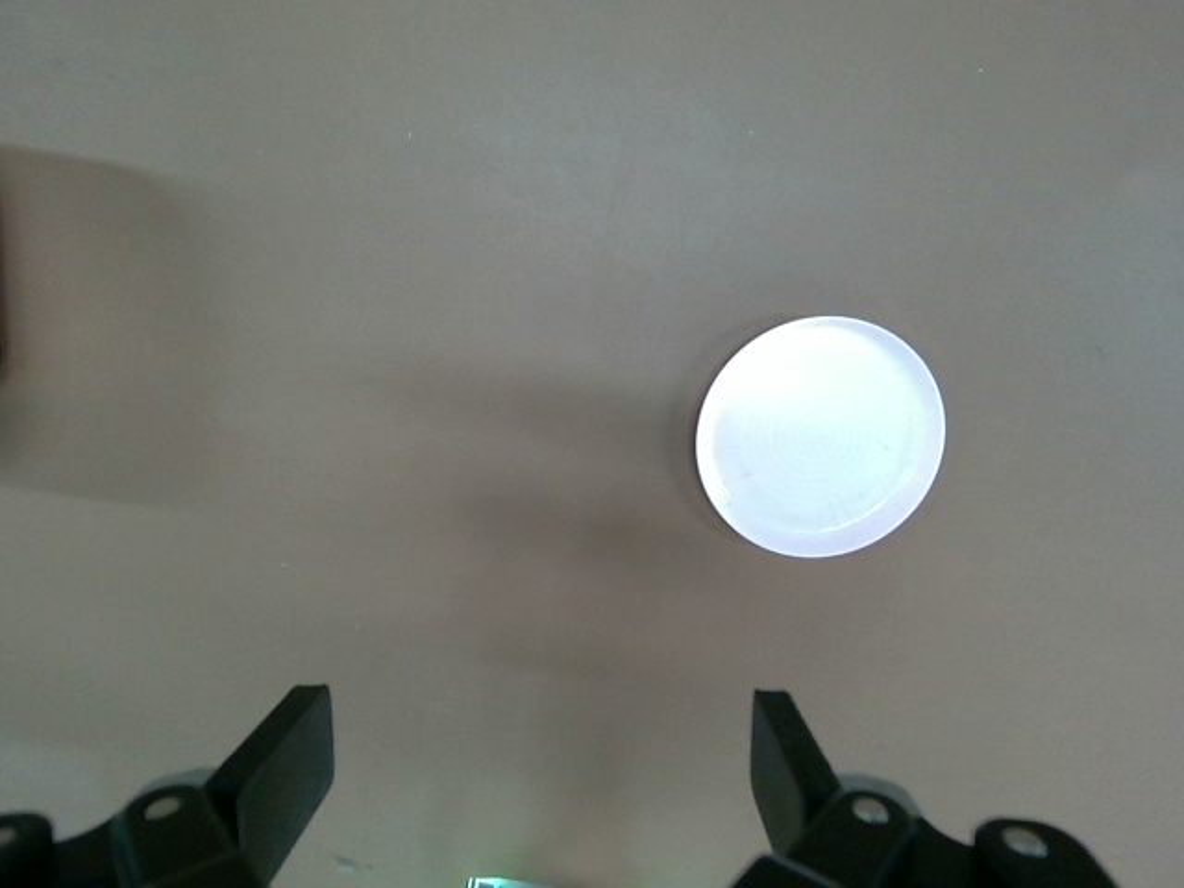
[INFO] the white plate at (820, 439) width estimate: 19 centimetres
